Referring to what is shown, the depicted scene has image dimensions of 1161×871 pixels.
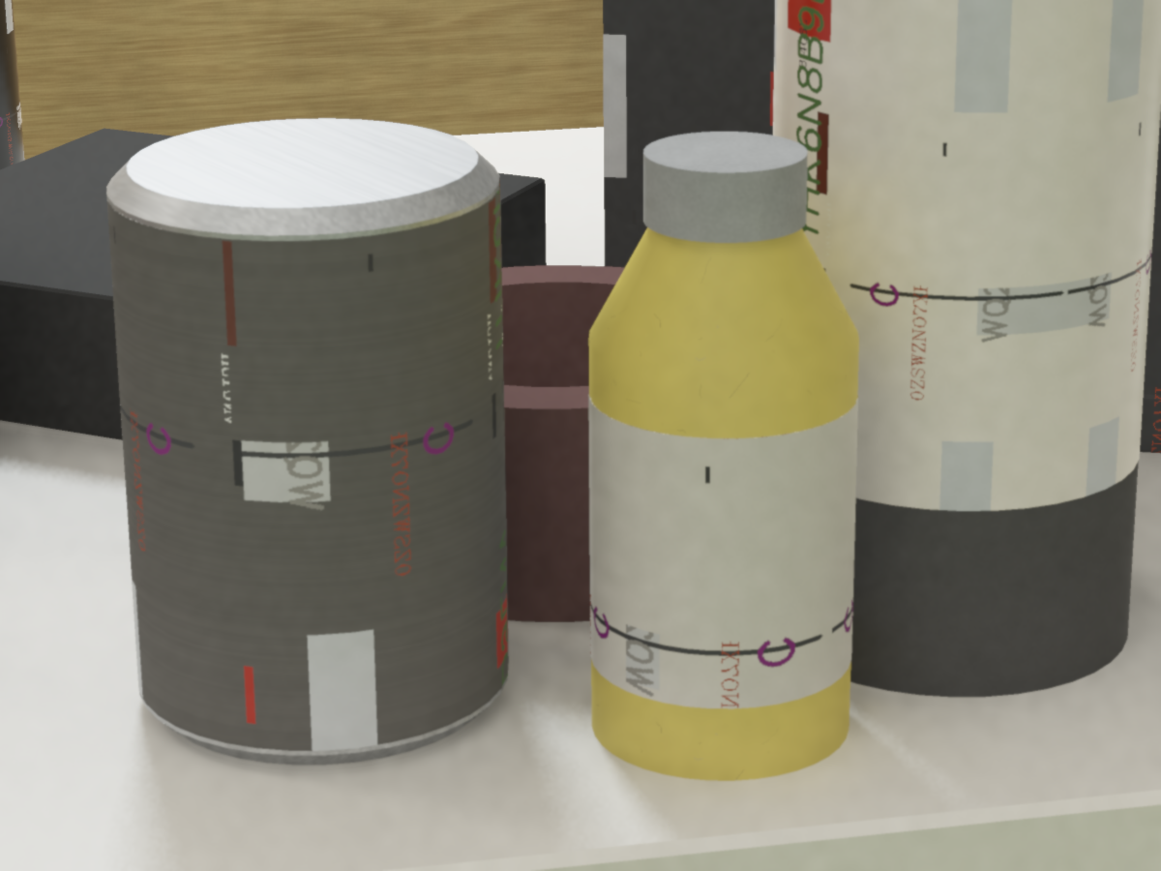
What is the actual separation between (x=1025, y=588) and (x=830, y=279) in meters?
0.073

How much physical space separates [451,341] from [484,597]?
5.5 centimetres

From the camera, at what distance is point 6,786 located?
1.816 feet

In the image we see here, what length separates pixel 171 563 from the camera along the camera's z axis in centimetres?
55.3

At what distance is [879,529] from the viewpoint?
0.580 meters

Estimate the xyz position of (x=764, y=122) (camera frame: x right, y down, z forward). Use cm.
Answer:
(4.4, -7.5, 70.7)

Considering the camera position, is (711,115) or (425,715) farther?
(711,115)

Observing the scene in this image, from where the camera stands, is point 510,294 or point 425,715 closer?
point 425,715

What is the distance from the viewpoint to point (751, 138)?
54.6cm

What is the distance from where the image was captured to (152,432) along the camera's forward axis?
0.547 m

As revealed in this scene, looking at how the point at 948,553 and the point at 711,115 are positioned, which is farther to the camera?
the point at 711,115

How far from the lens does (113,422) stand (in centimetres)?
73.0

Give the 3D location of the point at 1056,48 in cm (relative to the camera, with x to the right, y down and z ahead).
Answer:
(8.8, -7.2, 54.4)

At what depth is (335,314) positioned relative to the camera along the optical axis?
52.7 cm

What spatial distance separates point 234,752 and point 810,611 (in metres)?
0.113

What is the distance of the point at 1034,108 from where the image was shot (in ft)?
1.794

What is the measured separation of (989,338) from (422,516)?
113 mm
